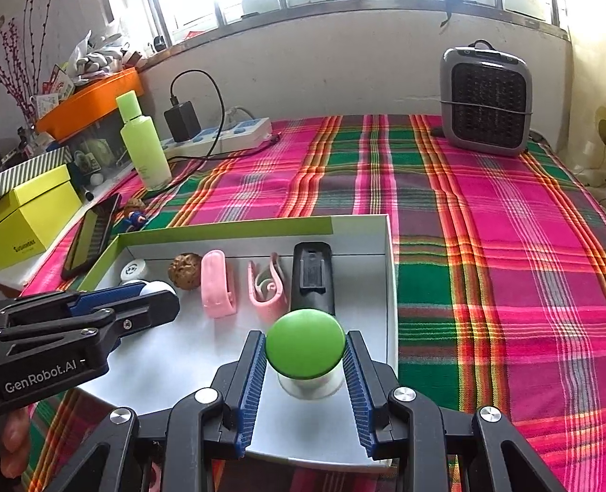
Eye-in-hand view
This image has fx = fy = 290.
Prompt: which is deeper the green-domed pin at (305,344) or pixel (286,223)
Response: pixel (286,223)

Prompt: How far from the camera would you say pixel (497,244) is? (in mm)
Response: approx. 188 millimeters

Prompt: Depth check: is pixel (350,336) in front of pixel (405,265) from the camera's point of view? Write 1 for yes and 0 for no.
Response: 1

